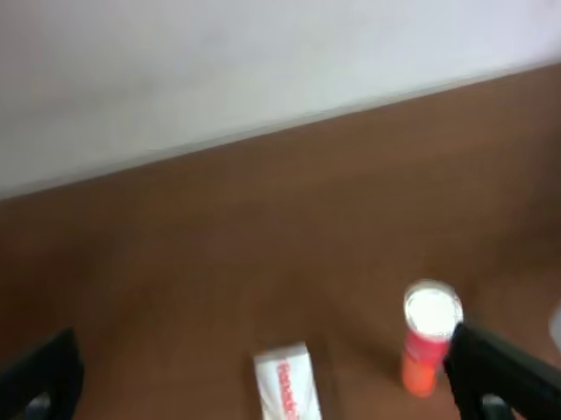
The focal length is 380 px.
Camera-to-point column 124, row 267 range?
Options: 48.5 centimeters | 85.0 centimeters | 27.7 centimeters
Answer: 48.5 centimeters
am i right that the white box at column 285, row 386 is further from camera than point column 444, row 345
Options: Yes | No
Answer: Yes
For point column 451, row 370 and point column 205, row 351, whose distance to the camera is larger?
Options: point column 205, row 351 | point column 451, row 370
Answer: point column 205, row 351
How far apart, point to point, are point column 43, row 315 and the white box at column 285, row 386?
Options: 53.8 centimeters | 88.1 centimeters | 144.2 centimeters | 32.9 centimeters
Answer: 32.9 centimeters
How much distance separates the camera from point column 199, row 377?
Options: 10.3 centimeters | 37.5 centimeters | 19.7 centimeters | 5.4 centimeters
Answer: 37.5 centimeters
Not the pixel distance, the real one: how far is point column 451, row 370 from point column 205, row 351?
Options: 69.6 centimeters | 33.7 centimeters | 100.0 centimeters | 48.4 centimeters
Answer: 33.7 centimeters
